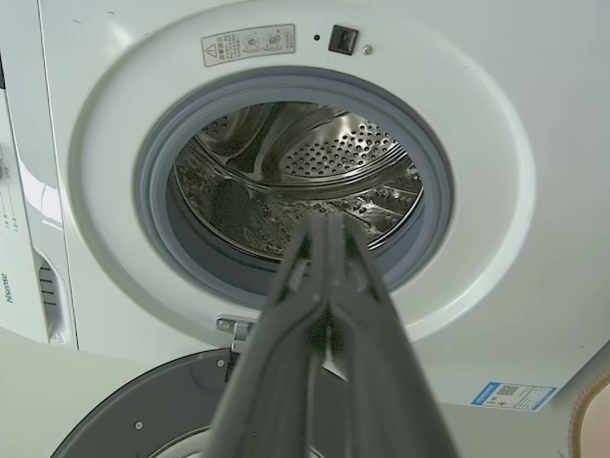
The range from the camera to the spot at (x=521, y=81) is 0.405 m.
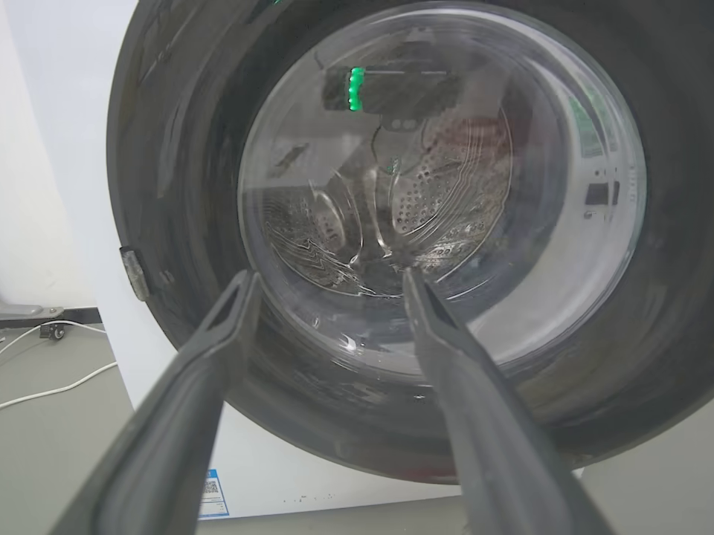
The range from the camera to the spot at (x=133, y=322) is 0.355 m.
